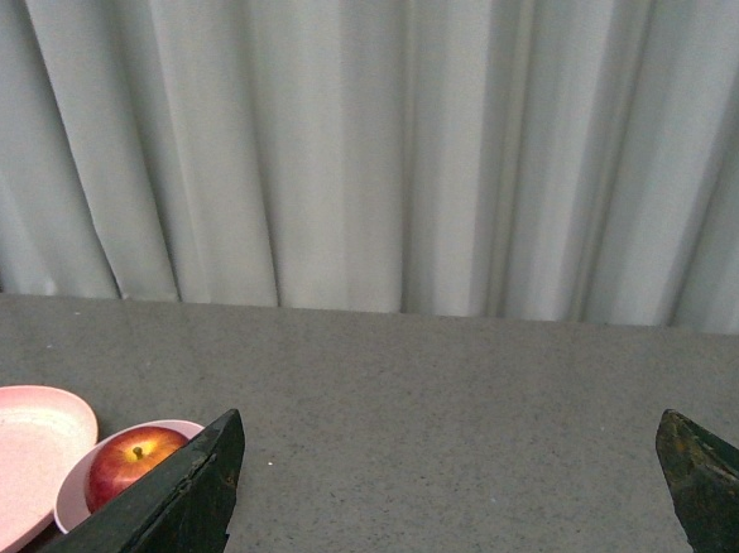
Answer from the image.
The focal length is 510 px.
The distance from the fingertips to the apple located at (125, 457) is 36.1 cm.
